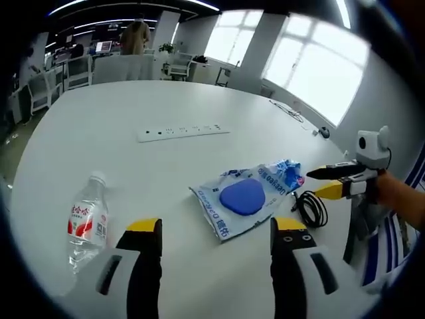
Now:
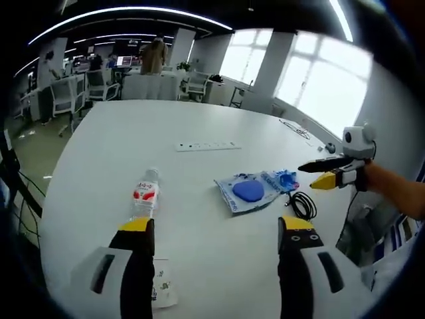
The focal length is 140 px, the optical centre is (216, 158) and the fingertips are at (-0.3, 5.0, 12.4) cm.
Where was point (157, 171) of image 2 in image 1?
[101, 180]
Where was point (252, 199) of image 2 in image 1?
[248, 211]
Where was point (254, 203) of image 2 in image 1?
[252, 217]
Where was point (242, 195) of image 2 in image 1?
[234, 205]
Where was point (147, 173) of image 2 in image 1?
[89, 182]
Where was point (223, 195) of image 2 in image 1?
[205, 213]
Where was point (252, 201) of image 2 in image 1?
[248, 214]
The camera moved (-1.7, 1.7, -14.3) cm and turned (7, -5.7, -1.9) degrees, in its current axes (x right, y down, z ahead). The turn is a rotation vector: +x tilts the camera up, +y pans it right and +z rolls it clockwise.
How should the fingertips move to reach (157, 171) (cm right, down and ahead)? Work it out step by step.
Match in image 1: (101, 180)
Lens distortion: too large to triangulate
Depth by eye ≈ 31.5 cm
Right of the camera ≈ -14.3 cm
Down from the camera ≈ 3.1 cm
From the fingertips = (right, down, depth) − fingertips = (-14.3, 3.1, 31.5) − (-0.3, 5.0, 12.4) = (-14.0, -1.9, 19.1) cm
Between the fingers? no
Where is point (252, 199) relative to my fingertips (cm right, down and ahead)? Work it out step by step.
Match in image 1: (248, 211)
Lens distortion: small
Corrected for the turn = (248, 211) rotated by (-7, 5.7, 1.9) degrees = (263, 235)
Shift in y = 235 − 199 = 36 px
Pixels from centre = 235 − 158 = 77 px
Depth = (focal length × move down − pixels from centre × move ahead) / shift = (140 × 1.7 − 77 × (-14.3)) / 36 = (238 − (-1101.1)) / 36 = 1339.1 / 36 = 37.2 cm
Right of the camera ≈ 10.0 cm
Down from the camera ≈ 11.7 cm
From the fingertips = (right, down, depth) − fingertips = (10.0, 11.7, 37.2) − (-0.3, 5.0, 12.4) = (10.3, 6.7, 24.8) cm
Between the fingers? no
